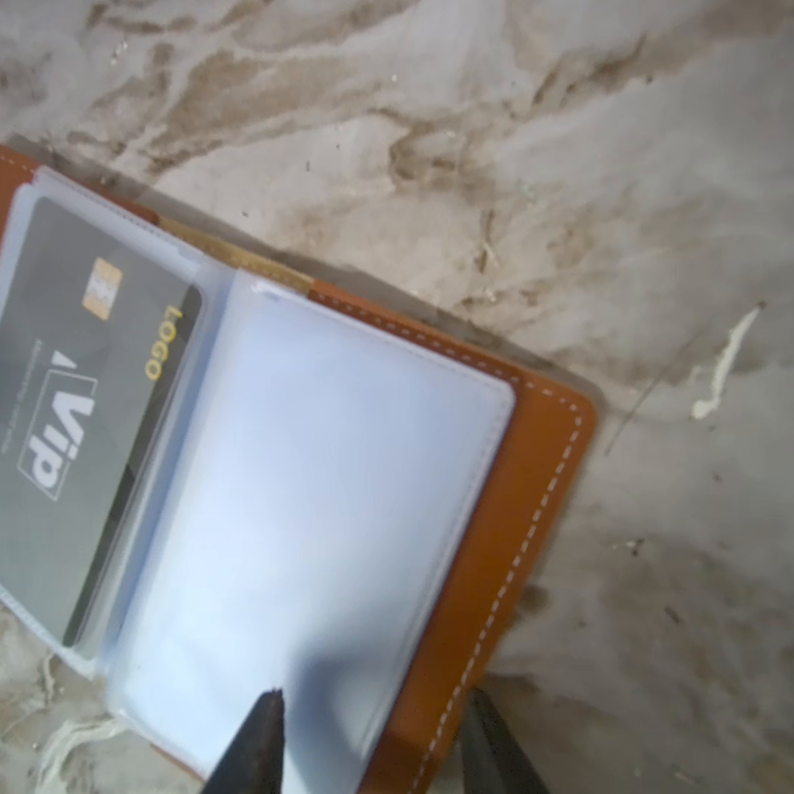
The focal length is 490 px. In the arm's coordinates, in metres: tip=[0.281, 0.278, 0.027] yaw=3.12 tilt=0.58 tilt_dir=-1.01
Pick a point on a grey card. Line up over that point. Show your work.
Grey card: pixel (101, 314)
Where the gripper would land: (368, 715)
Error right in the image: about -0.060 m
Error up in the image: about 0.076 m
Image right, in the arm's axes = (cos(yaw), sin(yaw)) = (cos(3.12), sin(3.12)) = (-1.000, 0.022)
Image up, in the arm's axes = (-sin(yaw), cos(yaw)) = (-0.022, -1.000)
Move = error right * image right + error up * image up = -0.060 * (-1.000, 0.022) + 0.076 * (-0.022, -1.000) = (0.058, -0.077) m
Target = tip + move = (0.281, 0.278) + (0.058, -0.077) = (0.339, 0.201) m
Distance to move = sqrt(0.058^2 + (-0.077)^2) = 0.096 m
Lined up to begin with (within 0.02 m)? 0.096 >= 0.02, so no
